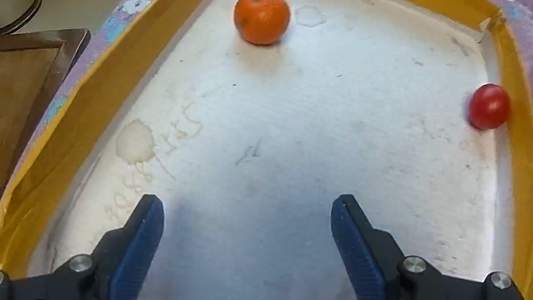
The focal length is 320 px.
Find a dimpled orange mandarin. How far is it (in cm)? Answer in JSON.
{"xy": [262, 15], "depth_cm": 18.1}
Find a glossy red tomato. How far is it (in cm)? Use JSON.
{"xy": [489, 106], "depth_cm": 15.7}
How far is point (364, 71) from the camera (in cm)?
19.2
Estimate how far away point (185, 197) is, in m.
0.14
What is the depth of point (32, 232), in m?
0.11
